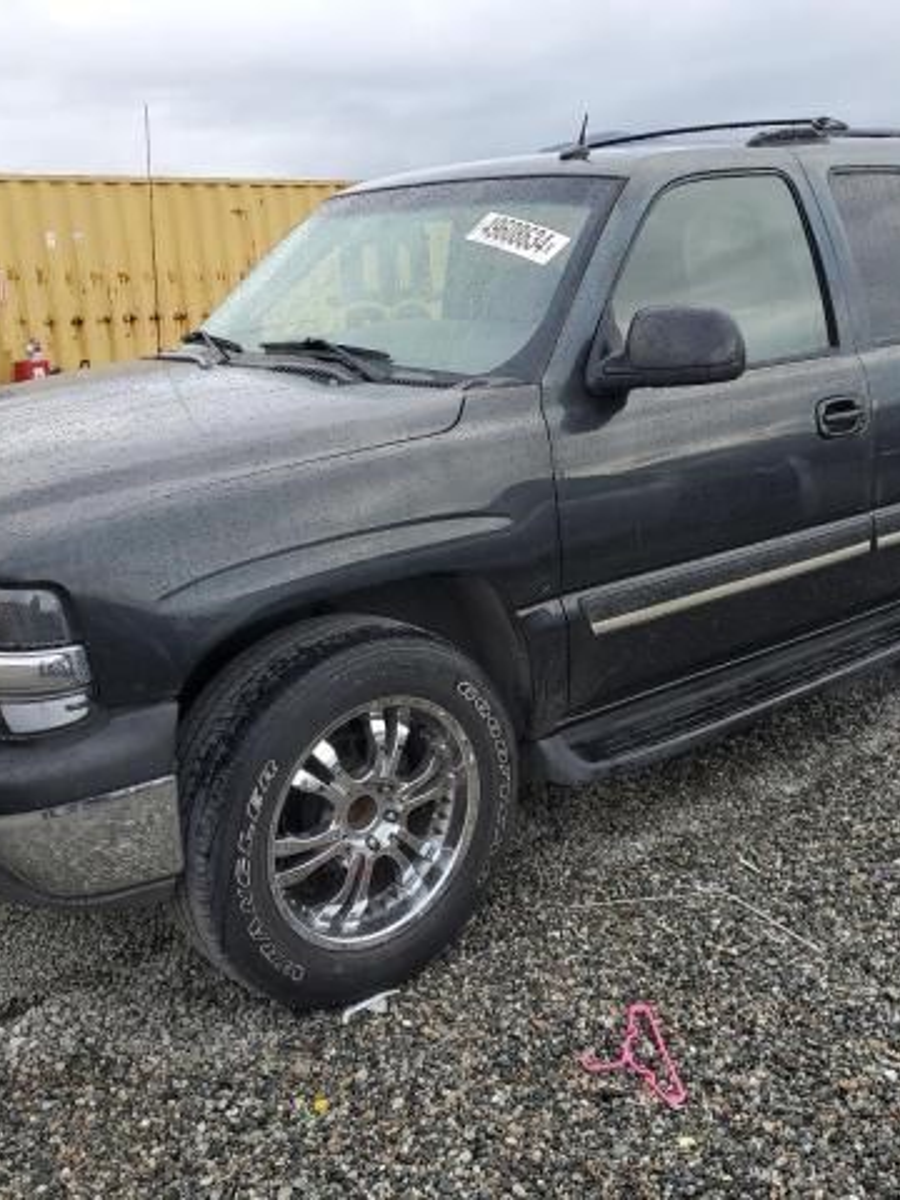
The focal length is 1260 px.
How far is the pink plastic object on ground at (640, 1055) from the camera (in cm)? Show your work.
Endpoints: (582, 1055), (687, 1100)
True span ≈ 24.2 cm
Span in pixels = √((687 - 582)² + (1100 - 1055)²) = 114 px
Depth = focal length × true span / span in pixels = 1260 × 24.2 / 114 = 267.5 cm
